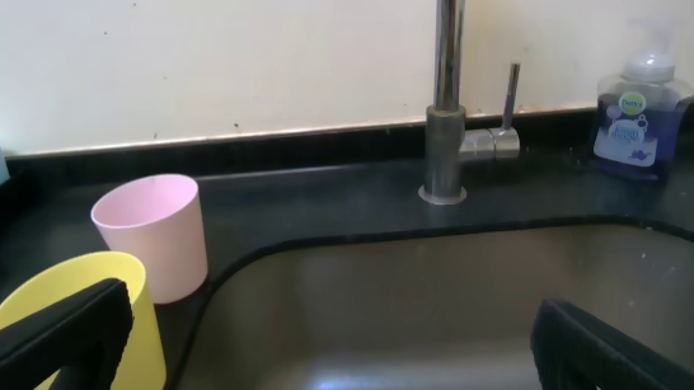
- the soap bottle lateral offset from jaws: right by 293 mm
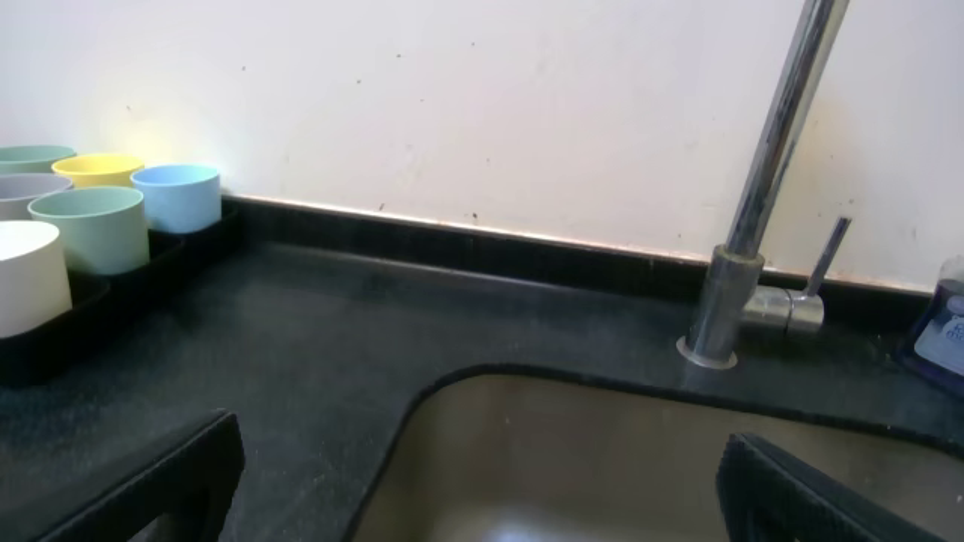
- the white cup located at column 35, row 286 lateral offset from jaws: left by 302 mm
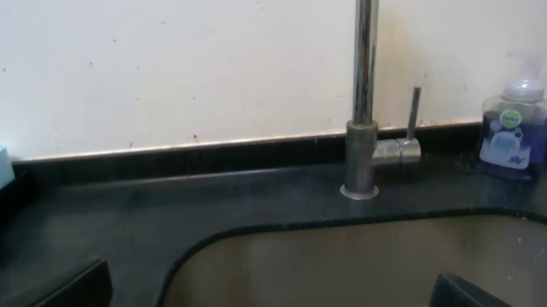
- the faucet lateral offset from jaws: right by 112 mm
